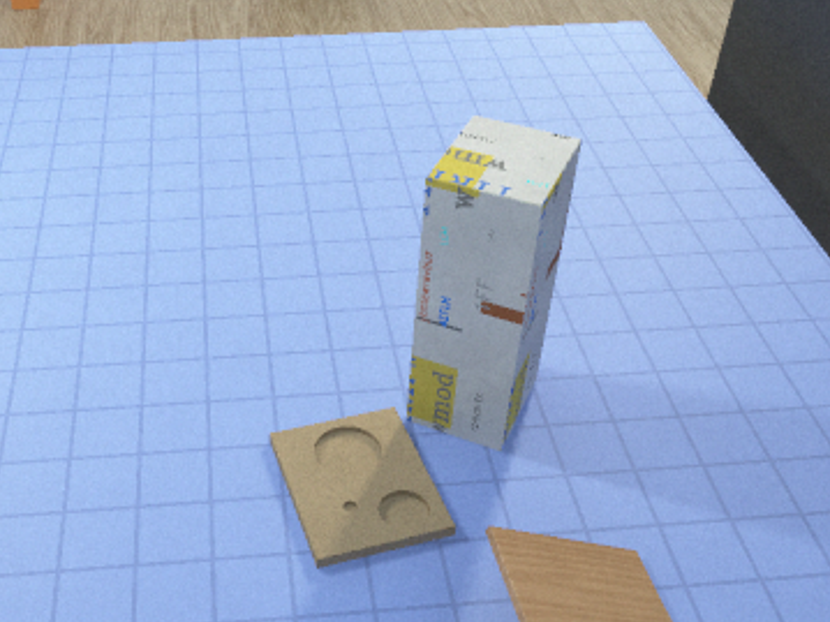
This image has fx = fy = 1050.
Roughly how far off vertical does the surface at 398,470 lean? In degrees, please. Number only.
90
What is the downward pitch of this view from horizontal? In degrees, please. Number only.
39
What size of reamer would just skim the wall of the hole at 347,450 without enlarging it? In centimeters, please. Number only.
4.3
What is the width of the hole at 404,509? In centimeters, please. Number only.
3.1
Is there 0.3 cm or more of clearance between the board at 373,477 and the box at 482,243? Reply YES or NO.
YES
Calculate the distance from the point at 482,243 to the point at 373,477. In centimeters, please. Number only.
16.3
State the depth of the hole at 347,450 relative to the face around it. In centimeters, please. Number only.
0.4
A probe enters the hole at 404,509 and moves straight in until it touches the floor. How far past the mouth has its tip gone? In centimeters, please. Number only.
0.5
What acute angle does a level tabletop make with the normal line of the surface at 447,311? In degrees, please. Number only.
0
